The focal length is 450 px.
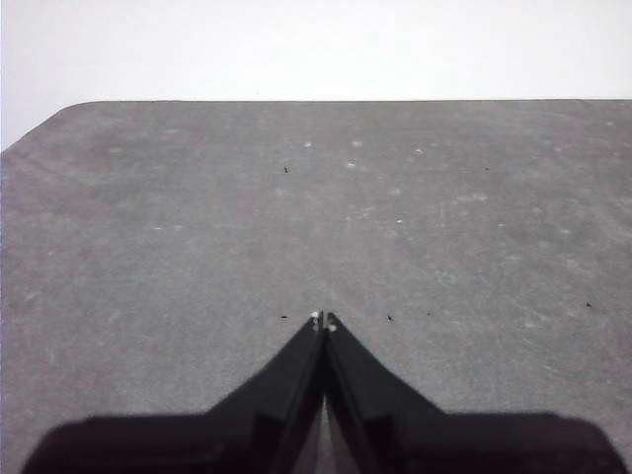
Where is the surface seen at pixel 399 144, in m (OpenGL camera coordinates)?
(0.101, 0.124, -0.595)

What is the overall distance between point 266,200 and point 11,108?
1.779 feet

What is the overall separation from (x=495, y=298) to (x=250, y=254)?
0.638ft

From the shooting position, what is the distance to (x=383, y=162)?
54.2 centimetres

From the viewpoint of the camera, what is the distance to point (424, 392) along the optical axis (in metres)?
0.260

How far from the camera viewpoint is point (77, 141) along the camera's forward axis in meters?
0.581

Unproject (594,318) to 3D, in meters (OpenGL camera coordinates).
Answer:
(0.190, -0.057, -0.315)

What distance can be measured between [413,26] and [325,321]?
70.2 cm

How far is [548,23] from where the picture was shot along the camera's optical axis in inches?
28.39

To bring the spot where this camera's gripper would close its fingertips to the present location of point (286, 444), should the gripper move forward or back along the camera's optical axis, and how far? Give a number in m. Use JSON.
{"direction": "back", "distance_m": 0.056}

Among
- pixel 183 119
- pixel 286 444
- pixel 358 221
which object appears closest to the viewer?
pixel 286 444

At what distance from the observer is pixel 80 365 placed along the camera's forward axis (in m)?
0.272

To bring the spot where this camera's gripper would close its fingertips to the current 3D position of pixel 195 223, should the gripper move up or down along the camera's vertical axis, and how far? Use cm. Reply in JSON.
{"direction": "up", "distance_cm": 4.0}

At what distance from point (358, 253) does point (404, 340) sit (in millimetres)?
102

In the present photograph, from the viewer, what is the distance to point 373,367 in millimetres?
96

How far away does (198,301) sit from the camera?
0.323 meters

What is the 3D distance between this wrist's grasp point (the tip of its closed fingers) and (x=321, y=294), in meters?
0.200

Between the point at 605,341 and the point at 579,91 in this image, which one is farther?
the point at 579,91

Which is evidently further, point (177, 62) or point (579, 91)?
point (579, 91)

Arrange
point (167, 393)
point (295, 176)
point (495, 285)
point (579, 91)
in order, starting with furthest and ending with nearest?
1. point (579, 91)
2. point (295, 176)
3. point (495, 285)
4. point (167, 393)

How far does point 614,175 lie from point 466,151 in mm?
168

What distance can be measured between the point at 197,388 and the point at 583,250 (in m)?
0.330

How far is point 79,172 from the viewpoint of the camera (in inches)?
19.72

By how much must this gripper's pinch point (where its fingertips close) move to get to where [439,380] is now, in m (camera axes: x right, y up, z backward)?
(0.069, -0.058, -0.134)

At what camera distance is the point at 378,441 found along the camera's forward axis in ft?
0.212

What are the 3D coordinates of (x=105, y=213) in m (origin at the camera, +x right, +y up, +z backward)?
(-0.205, 0.023, -0.425)

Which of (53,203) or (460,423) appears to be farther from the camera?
(53,203)
